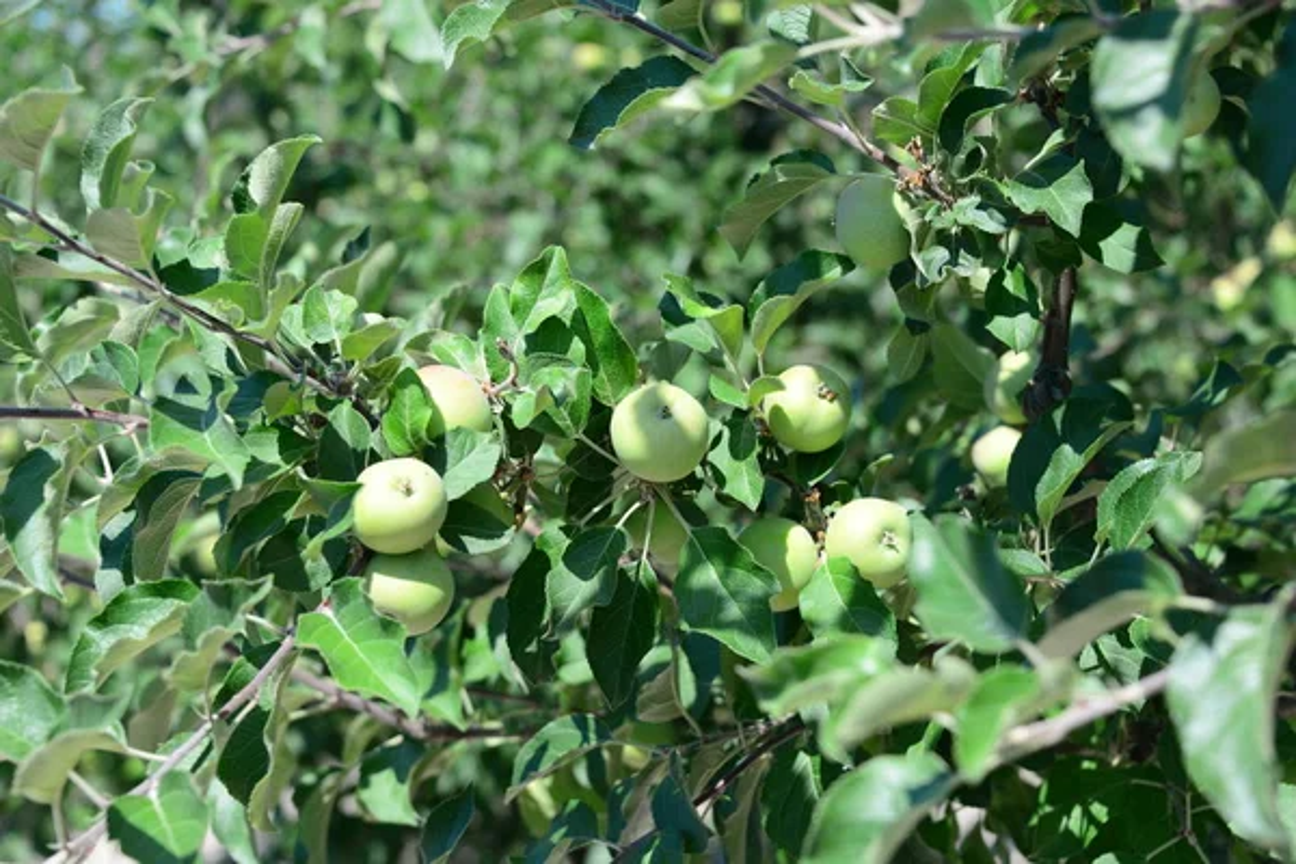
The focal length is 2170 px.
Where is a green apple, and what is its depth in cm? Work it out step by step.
Position in the image: (659, 433)
Opposite edges: (625, 398), (696, 467)
Span in the image = √((696 - 625)² + (467 - 398)²) = 99 px
Real span ≈ 5.0 cm
Depth = focal length × real span / span in the image = 2170 × 5.0 / 99 = 109.6 cm
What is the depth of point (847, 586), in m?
1.11
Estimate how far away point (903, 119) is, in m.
1.16
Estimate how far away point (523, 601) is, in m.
1.14
